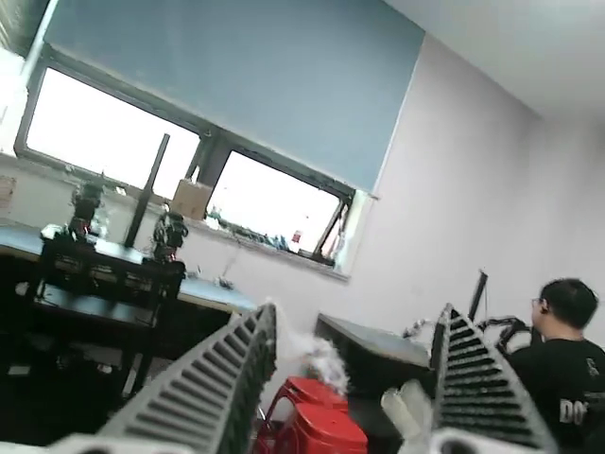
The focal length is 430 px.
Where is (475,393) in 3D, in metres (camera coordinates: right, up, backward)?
(0.033, -0.031, -0.078)

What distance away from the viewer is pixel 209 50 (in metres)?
1.601

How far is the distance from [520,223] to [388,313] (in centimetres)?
88.2

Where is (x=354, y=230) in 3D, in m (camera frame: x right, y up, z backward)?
(0.280, -0.039, -1.923)

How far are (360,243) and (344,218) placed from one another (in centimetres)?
13.7

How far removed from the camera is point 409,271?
2.057 m

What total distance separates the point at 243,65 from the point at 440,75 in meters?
0.964

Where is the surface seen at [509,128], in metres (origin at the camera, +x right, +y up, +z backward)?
(1.112, 0.480, -2.215)

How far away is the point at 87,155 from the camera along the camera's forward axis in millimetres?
1573

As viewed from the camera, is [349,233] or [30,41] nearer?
[30,41]

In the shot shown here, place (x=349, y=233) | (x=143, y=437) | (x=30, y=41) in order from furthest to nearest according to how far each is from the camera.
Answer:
(x=349, y=233)
(x=30, y=41)
(x=143, y=437)

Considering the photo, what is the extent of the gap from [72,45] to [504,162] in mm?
2011

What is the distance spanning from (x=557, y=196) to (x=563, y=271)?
389mm

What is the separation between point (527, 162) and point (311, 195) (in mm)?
1233

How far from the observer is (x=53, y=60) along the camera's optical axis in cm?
149.2

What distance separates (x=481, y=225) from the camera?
2.202 meters

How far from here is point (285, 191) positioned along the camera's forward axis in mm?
1849

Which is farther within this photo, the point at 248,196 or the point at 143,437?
the point at 248,196

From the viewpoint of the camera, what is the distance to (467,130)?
2122 mm

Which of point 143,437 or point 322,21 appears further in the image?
point 322,21

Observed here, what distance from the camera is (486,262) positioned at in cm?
222.6

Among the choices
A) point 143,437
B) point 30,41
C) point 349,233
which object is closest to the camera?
point 143,437

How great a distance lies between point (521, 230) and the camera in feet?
7.357
